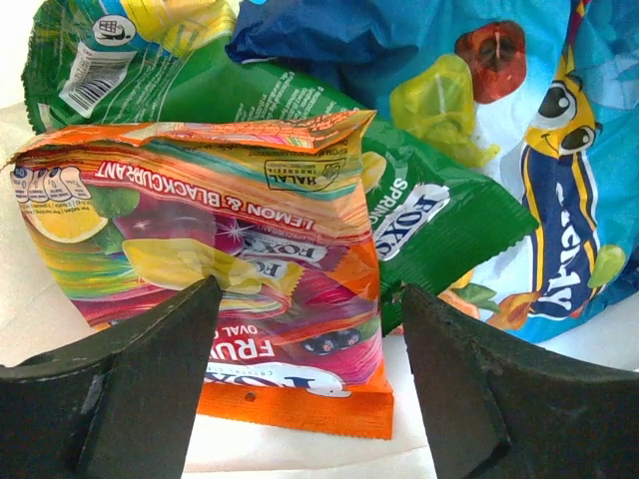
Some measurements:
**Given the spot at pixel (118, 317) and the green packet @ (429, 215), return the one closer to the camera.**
The green packet @ (429, 215) sits closer.

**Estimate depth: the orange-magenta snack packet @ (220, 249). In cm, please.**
Looks like 12.9 centimetres.

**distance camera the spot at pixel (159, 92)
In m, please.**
0.124 metres from the camera.

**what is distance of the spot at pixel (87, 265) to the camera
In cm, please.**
It's roughly 14.1 centimetres from the lens.

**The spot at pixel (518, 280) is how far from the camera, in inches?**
Approximately 6.1 inches.

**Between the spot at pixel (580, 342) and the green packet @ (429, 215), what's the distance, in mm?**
I get 112 millimetres.

